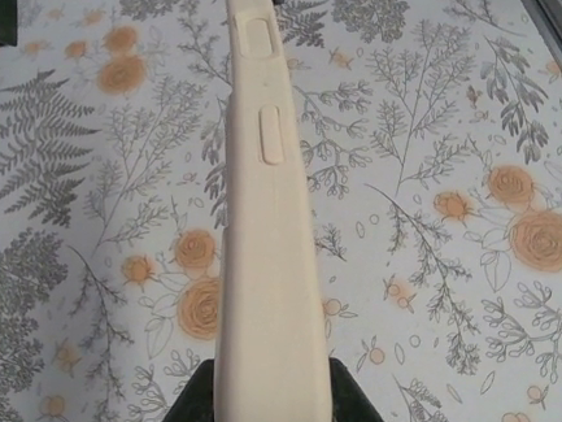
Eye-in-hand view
<question>does the point at (348, 305) exceed 20 cm in distance from the camera</question>
<answer>Yep.</answer>
<question>depth from camera for the point at (242, 382)
Give it in centimetres.</question>
<answer>6.8 cm.</answer>
<question>how far is it the point at (25, 205) to the point at (322, 91)
Give it in centimetres.</question>
<answer>23.1 cm.</answer>
